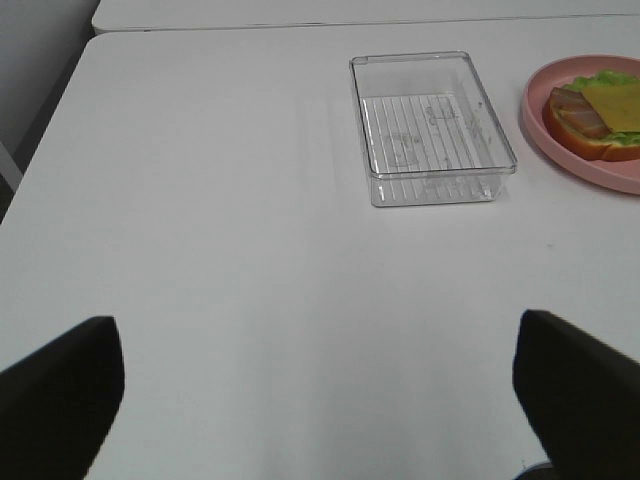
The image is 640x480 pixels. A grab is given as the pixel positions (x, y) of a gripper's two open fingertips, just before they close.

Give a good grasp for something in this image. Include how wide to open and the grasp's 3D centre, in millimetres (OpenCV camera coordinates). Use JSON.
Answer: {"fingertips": [[352, 159], [381, 159]], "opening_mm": 30, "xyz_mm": [50, -60, 502]}

